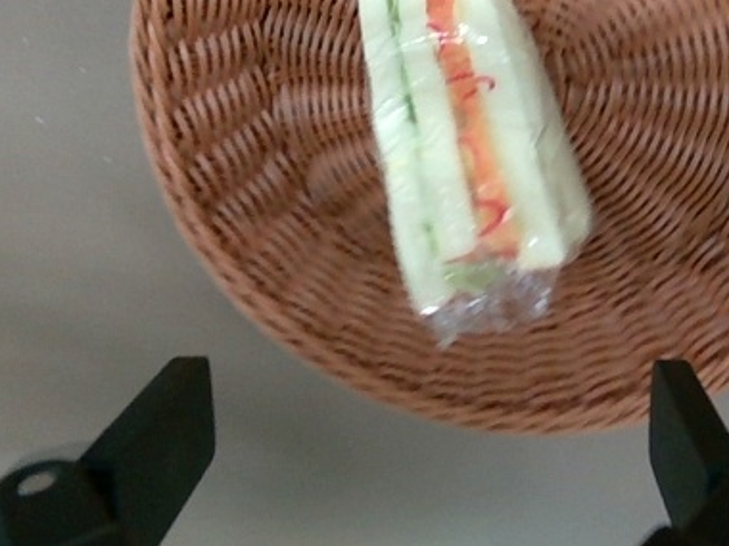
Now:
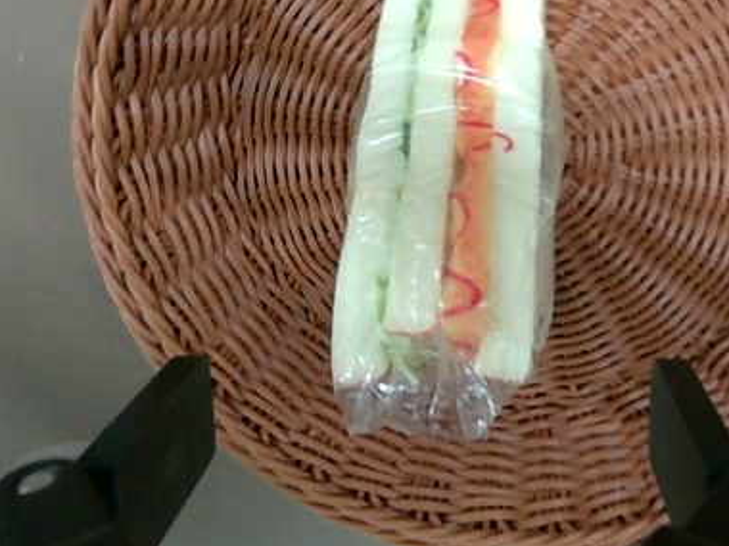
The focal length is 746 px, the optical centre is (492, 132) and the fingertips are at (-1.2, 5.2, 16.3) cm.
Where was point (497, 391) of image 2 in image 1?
[543, 278]
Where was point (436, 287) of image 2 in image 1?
[467, 215]
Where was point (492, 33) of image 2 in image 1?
out of view
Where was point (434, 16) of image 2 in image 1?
[400, 1]
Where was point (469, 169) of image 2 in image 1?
[466, 115]
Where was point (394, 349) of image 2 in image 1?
[452, 274]
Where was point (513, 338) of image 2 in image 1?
[541, 233]
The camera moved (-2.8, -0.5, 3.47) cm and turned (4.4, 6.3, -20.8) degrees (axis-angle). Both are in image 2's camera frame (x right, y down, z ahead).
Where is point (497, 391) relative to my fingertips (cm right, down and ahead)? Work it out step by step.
Same point in image 1: (543, 278)
Lens distortion: small
With the camera's turn undone = (543, 278) rotated by (-4.4, -6.3, 20.8) degrees = (396, 332)
Shift in x = 396 - 497 = -101 px
Pixels from centre = 396 - 492 = -96 px
Depth = (focal length * move right - pixels from centre * move ahead) / shift = (746 * (-2.8) - (-96) * 3.47) / (-101) = (-2088.8 - (-333.12)) / (-101) = -1755.68 / (-101) = 17.4 cm
Right of the camera = (x - centre x) * depth / focal length = (497 - 492) * 17.4 / 746 = 0.1 cm
Down from the camera = (y - centre y) * depth / focal length = (391 - 132) * 17.4 / 746 = 6.0 cm
From the fingertips = (right, down, depth) - fingertips = (0.1, 6.0, 17.4) - (-1.2, 5.2, 16.3) = (1.3, 0.8, 1.1) cm
Between the fingers? maybe
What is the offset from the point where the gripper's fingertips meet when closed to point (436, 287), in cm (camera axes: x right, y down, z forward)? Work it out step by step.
Same point in image 1: (467, 215)
Lens distortion: small
With the camera's turn undone = (467, 215) rotated by (-4.4, -6.3, 20.8) degrees = (346, 244)
Shift in x = 346 - 436 = -90 px
Pixels from centre = 346 - 492 = -146 px
Depth = (focal length * move right - pixels from centre * move ahead) / shift = (746 * (-2.8) - (-146) * 3.47) / (-90) = (-2088.8 - (-506.62)) / (-90) = -1582.18 / (-90) = 17.6 cm
Right of the camera = (x - centre x) * depth / focal length = (436 - 492) * 17.6 / 746 = -1.3 cm
Down from the camera = (y - centre y) * depth / focal length = (287 - 132) * 17.6 / 746 = 3.7 cm
From the fingertips = (right, down, depth) - fingertips = (-1.3, 3.7, 17.6) - (-1.2, 5.2, 16.3) = (-0.1, -1.5, 1.3) cm
Between the fingers? maybe
